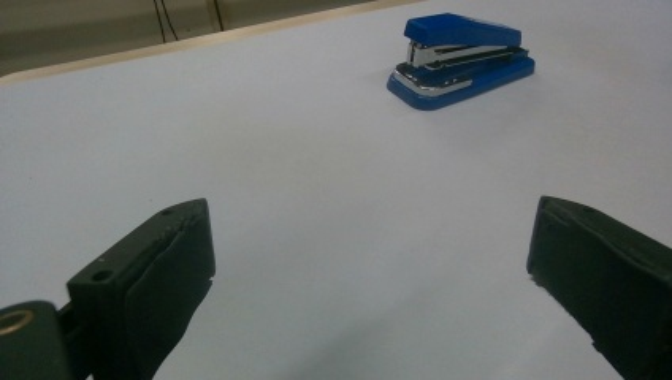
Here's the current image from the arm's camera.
The depth of the stapler located at [462, 60] is 0.277 meters.
The distance from the camera to the spot at pixel [403, 100] comes out to 0.281 meters.
In this image, the depth of the spot at pixel [544, 92] is roughly 0.288 meters.
In this image, the depth of the spot at pixel [221, 152] is roughly 0.239 meters.
Depth-wise, the spot at pixel [330, 119] exceeds the spot at pixel [463, 352] by 0.125 meters.
Measured in 3D, the distance from the stapler located at [462, 60] to the spot at pixel [330, 119] is 0.118 meters.
